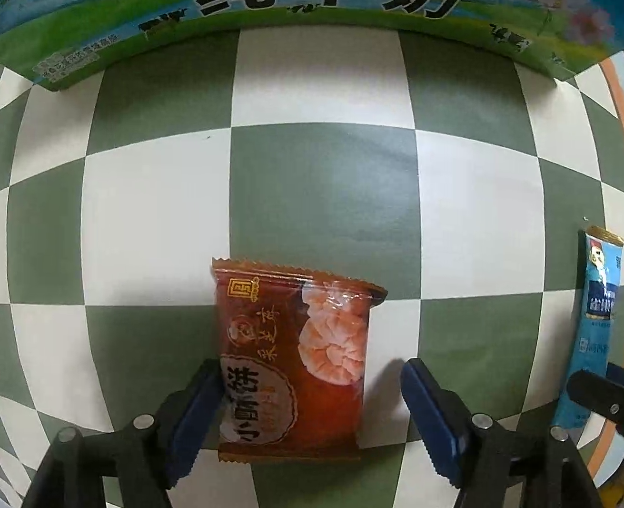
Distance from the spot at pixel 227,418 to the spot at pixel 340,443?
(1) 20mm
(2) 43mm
(2)
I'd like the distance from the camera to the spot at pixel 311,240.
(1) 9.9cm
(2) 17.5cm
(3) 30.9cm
(1)
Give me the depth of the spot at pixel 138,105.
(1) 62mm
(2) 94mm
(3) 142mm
(2)
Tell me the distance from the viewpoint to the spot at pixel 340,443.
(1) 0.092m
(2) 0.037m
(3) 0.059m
(1)
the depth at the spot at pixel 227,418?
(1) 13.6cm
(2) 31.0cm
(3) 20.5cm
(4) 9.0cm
(4)
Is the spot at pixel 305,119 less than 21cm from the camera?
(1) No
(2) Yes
(2)
